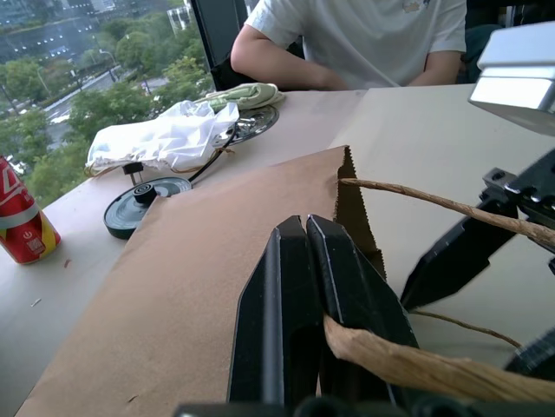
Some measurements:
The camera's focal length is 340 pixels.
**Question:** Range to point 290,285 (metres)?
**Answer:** 0.063 metres

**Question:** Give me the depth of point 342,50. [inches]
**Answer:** 31.1 inches

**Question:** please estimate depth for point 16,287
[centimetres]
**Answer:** 38.5 centimetres

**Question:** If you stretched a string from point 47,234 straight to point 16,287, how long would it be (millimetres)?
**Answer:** 72 millimetres

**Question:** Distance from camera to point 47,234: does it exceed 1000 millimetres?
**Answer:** no

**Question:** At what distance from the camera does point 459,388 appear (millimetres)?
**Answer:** 57 millimetres

